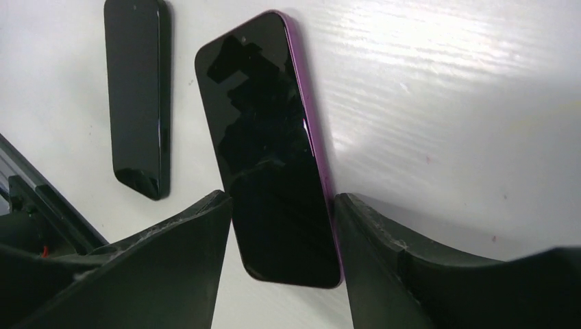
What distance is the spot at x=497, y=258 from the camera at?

11.9 centimetres

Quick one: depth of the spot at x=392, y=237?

8.9 centimetres

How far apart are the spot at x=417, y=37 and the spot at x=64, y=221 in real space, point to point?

40.8 centimetres

